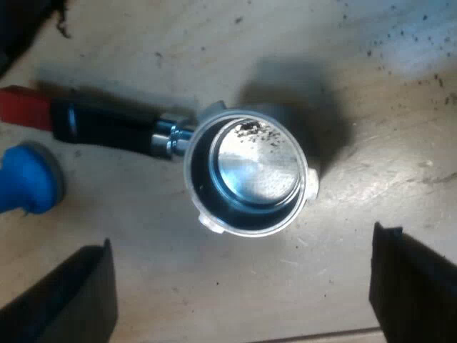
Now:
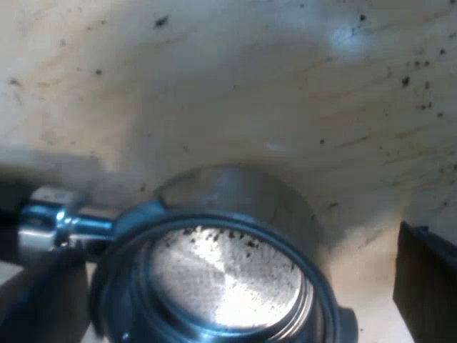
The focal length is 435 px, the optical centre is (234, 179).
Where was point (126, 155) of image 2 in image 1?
[213, 99]
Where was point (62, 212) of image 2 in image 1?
[175, 126]
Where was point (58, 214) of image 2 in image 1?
[172, 126]
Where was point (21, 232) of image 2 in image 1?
[152, 134]
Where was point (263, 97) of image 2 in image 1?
[290, 63]
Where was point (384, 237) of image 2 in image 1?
[359, 151]
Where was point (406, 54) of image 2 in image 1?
[369, 37]
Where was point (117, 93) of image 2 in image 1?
[211, 61]
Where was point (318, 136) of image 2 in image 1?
[320, 87]
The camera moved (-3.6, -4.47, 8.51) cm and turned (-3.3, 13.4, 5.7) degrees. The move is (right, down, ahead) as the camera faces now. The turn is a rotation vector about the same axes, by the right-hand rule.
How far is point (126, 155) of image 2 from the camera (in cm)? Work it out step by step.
Same point in image 1: (213, 99)
Lens distortion: small
Corrected for the turn = (213, 99) rotated by (3.3, -13.4, -5.7) degrees = (97, 77)
Parallax in y = 77 - 155 = -78 px
Pixels from centre = 77 - 179 = -102 px
Depth = (focal length * move down - pixels from centre * move ahead) / parallax = (435 * (-4.47) - (-102) * 8.51) / (-78) = (-1944.45 - (-868.02)) / (-78) = -1076.43 / (-78) = 13.8 cm
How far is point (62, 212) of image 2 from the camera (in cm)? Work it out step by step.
Same point in image 1: (175, 126)
Lens distortion: small
Corrected for the turn = (175, 126) rotated by (3.3, -13.4, -5.7) degrees = (58, 108)
Parallax in y = 108 - 212 = -104 px
Pixels from centre = 108 - 179 = -71 px
Depth = (focal length * move down - pixels from centre * move ahead) / parallax = (435 * (-4.47) - (-71) * 8.51) / (-104) = (-1944.45 - (-604.21)) / (-104) = -1340.24 / (-104) = 12.9 cm
